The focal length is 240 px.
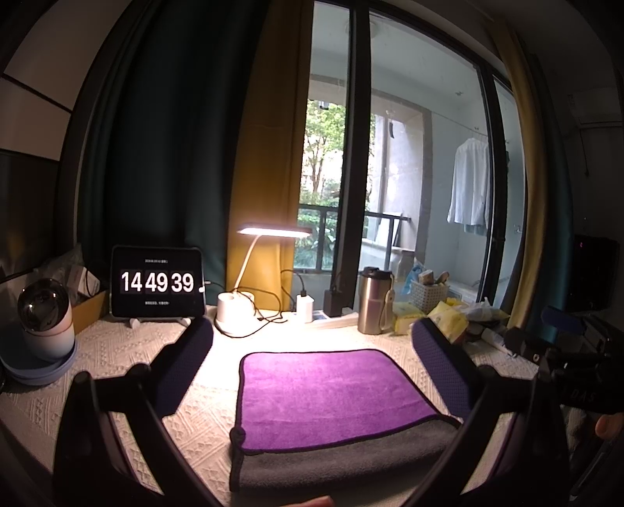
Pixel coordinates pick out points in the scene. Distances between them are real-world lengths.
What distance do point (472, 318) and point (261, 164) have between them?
0.661 meters

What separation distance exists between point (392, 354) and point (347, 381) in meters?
0.156

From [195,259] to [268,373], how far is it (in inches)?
13.59

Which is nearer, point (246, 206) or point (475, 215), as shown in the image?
point (246, 206)

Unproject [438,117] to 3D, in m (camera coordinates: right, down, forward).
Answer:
(1.418, -1.480, 2.040)

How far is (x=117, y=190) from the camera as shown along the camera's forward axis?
1.556 feet

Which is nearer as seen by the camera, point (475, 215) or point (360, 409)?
point (360, 409)

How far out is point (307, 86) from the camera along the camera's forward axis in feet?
1.619

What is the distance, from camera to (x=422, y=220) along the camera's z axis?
2.271m

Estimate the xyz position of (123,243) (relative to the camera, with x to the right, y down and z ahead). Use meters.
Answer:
(-0.510, -0.024, 0.507)

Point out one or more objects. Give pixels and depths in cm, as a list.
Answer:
- lamp (234,312): 52.9 cm
- flask (374,300): 54.7 cm

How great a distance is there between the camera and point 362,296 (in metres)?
0.568

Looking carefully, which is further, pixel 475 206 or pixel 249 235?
pixel 475 206

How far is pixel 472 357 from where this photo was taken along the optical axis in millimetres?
411

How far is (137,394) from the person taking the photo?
5.2 centimetres

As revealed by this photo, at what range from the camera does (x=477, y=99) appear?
172.8 cm

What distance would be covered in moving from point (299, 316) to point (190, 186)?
422 millimetres

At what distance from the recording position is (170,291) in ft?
1.638
